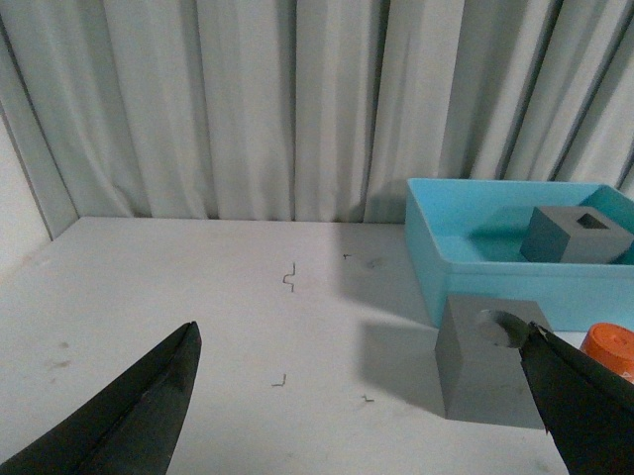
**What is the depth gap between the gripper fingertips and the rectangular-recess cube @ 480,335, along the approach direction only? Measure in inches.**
7.4

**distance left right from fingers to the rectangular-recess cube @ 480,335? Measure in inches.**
5.5 right

